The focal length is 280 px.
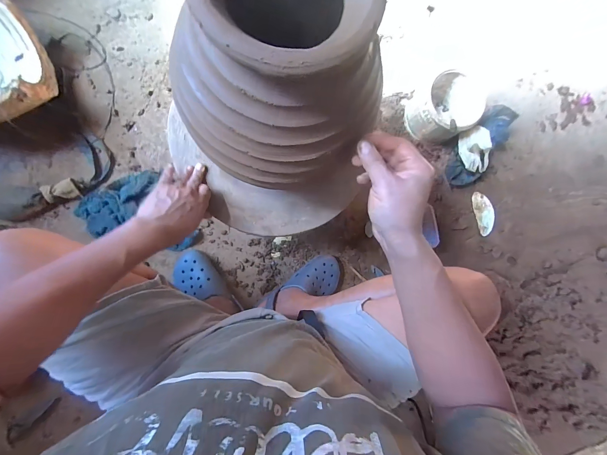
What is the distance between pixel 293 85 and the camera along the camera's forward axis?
268 mm

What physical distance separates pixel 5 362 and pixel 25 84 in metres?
0.64

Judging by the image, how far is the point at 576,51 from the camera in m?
1.13

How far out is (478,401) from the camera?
0.32m

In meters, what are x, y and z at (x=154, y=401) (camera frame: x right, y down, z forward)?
(-0.120, 0.141, 0.223)

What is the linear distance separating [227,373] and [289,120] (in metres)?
0.26

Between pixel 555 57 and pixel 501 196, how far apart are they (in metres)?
0.80

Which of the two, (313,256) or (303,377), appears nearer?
(303,377)

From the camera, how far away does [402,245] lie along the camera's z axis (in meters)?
0.33

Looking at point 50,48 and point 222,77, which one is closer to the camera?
point 222,77

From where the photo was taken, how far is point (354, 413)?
256mm

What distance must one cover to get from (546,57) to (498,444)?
1587 mm

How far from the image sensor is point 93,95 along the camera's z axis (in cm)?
74.5

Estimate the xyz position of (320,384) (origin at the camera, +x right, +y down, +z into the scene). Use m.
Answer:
(0.019, 0.171, 0.301)

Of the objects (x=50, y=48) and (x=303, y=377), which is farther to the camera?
(x=50, y=48)

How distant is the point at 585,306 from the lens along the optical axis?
0.73m

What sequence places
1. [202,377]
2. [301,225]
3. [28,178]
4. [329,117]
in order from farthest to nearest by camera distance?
[28,178] → [301,225] → [329,117] → [202,377]

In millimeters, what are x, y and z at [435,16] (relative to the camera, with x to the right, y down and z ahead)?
(635, -1018, 1329)

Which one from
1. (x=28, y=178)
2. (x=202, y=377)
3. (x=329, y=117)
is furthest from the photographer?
(x=28, y=178)

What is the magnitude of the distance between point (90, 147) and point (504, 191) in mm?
1246

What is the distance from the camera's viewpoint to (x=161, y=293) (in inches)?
17.98

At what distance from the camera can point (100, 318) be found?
400mm

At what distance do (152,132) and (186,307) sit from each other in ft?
1.78
